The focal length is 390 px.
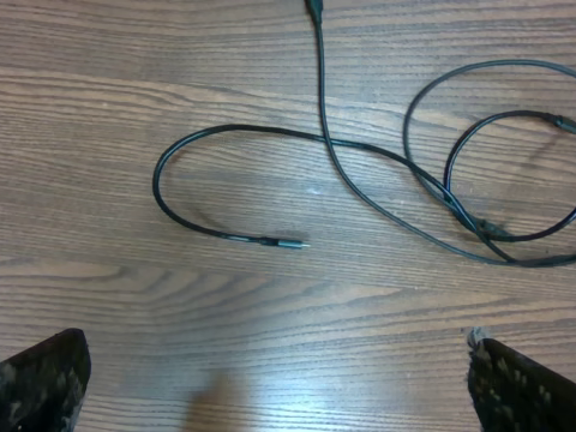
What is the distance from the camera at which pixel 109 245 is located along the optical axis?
342 millimetres

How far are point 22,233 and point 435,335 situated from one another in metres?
0.384

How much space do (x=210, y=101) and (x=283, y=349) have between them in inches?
9.12

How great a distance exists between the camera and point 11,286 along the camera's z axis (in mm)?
341

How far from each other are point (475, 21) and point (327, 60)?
0.451 feet

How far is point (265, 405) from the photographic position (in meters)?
0.361

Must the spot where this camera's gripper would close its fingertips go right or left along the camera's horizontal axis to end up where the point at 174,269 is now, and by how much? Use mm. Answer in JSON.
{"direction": "left", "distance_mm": 99}

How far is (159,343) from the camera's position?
0.351m

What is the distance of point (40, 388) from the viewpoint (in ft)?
0.247

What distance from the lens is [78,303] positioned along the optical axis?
0.345 metres

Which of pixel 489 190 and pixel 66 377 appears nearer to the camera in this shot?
pixel 66 377

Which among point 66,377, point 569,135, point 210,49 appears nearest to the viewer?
point 66,377

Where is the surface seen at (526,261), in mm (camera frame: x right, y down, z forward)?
(222, 42, 362)

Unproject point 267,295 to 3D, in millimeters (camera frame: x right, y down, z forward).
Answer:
(-19, 72, 353)

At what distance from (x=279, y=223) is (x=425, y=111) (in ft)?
0.540

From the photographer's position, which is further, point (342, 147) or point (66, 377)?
point (342, 147)

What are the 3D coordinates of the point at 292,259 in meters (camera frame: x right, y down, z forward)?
(0.004, 0.039, 0.351)

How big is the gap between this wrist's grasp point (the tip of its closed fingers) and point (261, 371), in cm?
28.6

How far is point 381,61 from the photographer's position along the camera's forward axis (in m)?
0.342

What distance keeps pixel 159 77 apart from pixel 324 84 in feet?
0.468

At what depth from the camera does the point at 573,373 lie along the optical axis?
1.226ft

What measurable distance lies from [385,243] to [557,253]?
0.164 meters

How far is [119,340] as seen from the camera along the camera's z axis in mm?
349

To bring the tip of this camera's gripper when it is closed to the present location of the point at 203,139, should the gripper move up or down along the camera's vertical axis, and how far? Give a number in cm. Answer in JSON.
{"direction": "up", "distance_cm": 10.0}

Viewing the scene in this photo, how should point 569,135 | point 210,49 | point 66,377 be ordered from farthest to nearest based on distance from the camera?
point 569,135
point 210,49
point 66,377

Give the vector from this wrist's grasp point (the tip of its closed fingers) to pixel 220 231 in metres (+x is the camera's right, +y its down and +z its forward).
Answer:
(-0.059, -0.021, 0.251)
